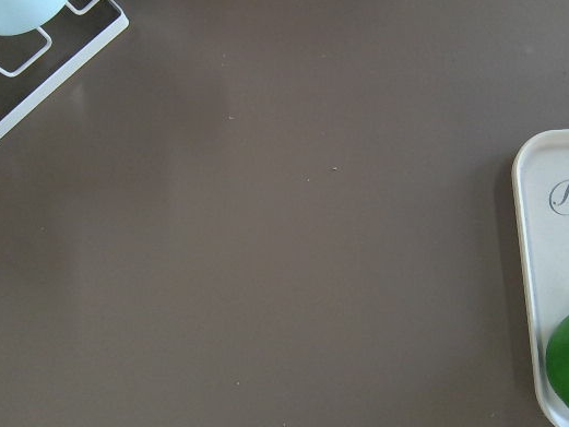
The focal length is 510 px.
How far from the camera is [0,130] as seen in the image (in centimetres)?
39.5

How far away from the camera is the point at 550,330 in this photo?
35.6 centimetres

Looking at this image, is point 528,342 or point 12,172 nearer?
point 528,342

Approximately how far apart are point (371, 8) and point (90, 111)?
9.30 inches

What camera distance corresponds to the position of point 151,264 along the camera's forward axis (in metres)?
0.375

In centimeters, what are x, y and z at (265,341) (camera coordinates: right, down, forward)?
(-1.3, 9.2, 36.2)

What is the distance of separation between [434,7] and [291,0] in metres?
0.114

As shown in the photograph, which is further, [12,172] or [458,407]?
[12,172]

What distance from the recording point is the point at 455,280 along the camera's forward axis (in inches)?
14.45

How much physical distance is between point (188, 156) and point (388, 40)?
0.594ft

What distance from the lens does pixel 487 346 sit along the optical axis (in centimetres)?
35.7

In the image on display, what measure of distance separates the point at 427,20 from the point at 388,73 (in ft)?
0.182

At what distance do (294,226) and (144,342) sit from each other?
137 mm

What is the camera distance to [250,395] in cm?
35.5

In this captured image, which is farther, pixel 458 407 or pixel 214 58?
pixel 214 58

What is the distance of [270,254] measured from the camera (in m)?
0.374

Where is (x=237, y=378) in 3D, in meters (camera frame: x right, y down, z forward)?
(-0.033, 0.117, 0.358)

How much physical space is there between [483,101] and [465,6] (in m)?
0.081

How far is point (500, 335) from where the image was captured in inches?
14.12

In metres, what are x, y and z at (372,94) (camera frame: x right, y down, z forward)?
(0.068, -0.092, 0.395)

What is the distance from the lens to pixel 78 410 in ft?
1.169
